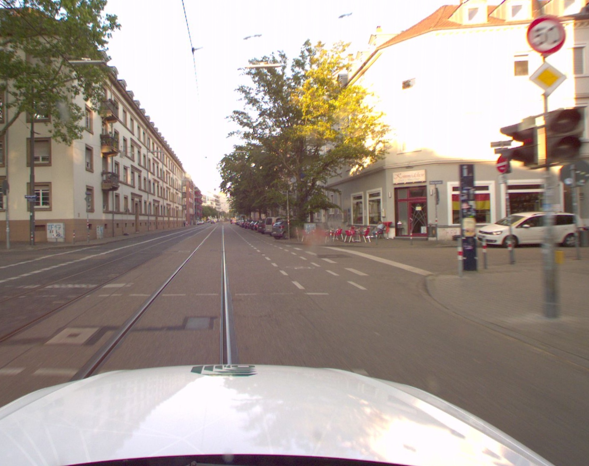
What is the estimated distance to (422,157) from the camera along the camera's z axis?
25153 mm

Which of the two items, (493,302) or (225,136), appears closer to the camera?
(493,302)

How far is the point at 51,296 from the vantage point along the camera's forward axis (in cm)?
732

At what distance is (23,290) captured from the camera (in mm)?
7952

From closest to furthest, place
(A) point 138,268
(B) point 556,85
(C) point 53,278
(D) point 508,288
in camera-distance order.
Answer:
1. (B) point 556,85
2. (D) point 508,288
3. (C) point 53,278
4. (A) point 138,268

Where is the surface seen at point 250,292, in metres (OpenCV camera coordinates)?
(-0.98, 1.24, 8.21)

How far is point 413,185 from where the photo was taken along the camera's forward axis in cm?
2555

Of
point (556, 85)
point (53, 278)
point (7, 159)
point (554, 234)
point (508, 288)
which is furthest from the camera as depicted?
point (7, 159)

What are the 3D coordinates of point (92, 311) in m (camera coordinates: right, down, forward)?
(-3.43, 1.32, 6.15)

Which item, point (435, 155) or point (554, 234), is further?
point (435, 155)

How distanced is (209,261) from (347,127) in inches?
585

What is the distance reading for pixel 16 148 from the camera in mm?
24235

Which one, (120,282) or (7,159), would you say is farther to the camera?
(7,159)

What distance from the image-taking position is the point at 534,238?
70.2ft

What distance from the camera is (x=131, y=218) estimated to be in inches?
1662

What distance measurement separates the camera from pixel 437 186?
2276 cm

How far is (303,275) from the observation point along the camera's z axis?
34.9ft

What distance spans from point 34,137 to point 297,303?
84.5 feet

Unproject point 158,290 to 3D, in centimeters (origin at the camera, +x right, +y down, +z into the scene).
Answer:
(-309, 127, 840)

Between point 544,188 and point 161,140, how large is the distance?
53.4 m

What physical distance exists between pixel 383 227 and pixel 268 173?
19178 mm

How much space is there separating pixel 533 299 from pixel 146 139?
52193mm

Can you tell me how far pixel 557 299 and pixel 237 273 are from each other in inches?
269
